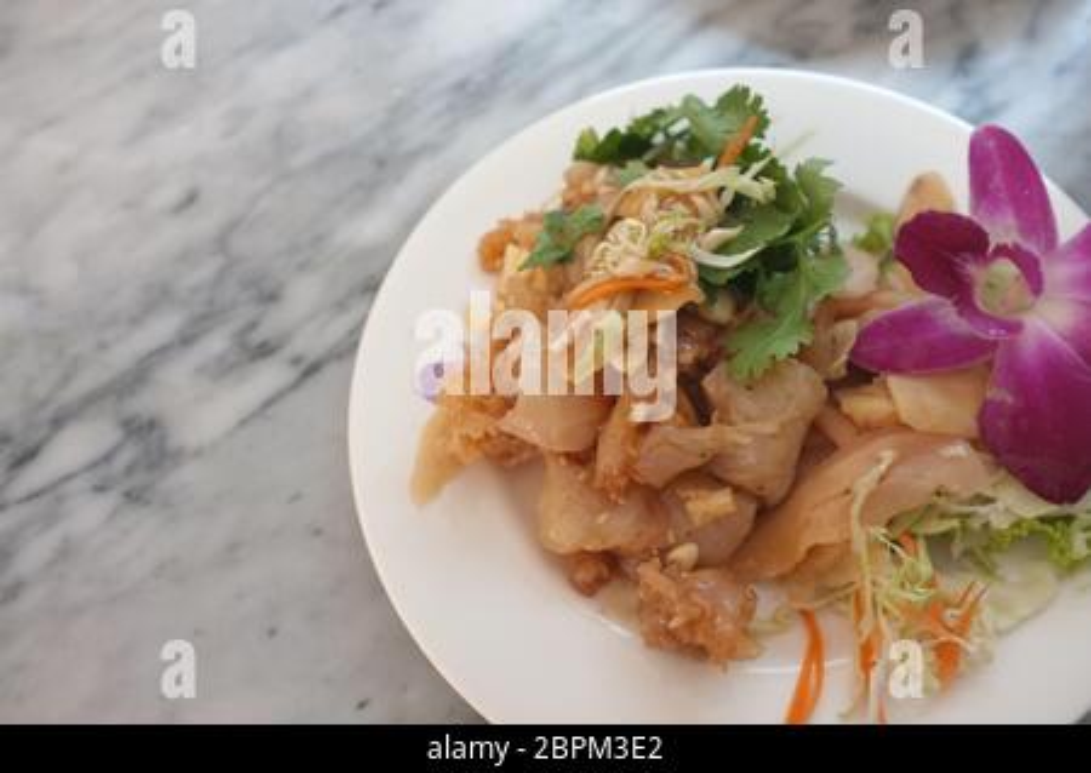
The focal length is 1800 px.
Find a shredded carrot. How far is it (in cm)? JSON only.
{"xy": [626, 287], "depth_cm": 50.5}
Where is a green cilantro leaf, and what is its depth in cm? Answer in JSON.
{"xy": [675, 132], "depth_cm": 54.6}
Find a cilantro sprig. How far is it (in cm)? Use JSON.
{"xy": [764, 226], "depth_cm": 51.3}
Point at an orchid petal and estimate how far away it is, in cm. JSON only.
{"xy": [920, 340], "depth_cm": 50.6}
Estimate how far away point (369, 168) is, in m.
0.645
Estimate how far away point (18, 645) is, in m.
0.561
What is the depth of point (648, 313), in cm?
50.5
